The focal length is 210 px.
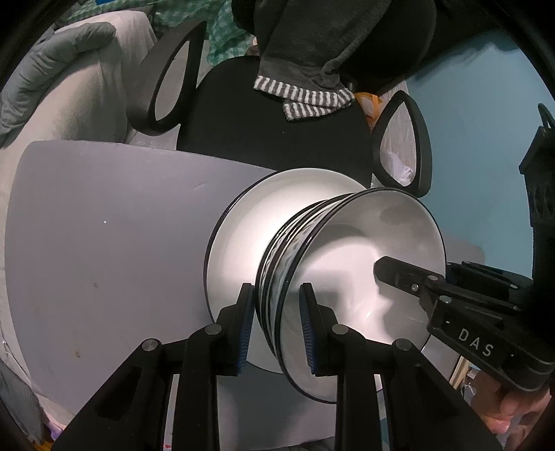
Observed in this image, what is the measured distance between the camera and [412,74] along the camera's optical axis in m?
0.60

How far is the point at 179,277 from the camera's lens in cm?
17.4

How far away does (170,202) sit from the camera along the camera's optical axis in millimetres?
171

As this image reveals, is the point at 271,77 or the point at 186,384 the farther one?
the point at 271,77

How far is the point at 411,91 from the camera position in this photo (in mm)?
636

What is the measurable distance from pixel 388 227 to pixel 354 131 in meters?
0.47

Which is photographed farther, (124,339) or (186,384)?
(124,339)

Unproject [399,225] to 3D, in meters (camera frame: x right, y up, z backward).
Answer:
(0.075, 0.005, -0.116)

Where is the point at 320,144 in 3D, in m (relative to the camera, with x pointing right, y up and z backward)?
(0.103, 0.209, -0.464)

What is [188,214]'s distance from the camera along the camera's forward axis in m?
0.18

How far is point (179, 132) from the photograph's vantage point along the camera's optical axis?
380 mm

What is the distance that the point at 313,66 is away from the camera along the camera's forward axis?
411mm

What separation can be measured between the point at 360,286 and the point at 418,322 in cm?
5.4

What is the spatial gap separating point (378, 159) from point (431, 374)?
0.56 m

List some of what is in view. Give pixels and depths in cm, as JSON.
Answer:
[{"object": "grey table", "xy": [104, 260], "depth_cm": 15.1}, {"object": "white plate", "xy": [242, 243], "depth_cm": 15.4}]

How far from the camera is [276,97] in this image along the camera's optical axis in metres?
0.43

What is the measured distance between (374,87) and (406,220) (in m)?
1.06

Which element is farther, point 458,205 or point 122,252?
point 458,205
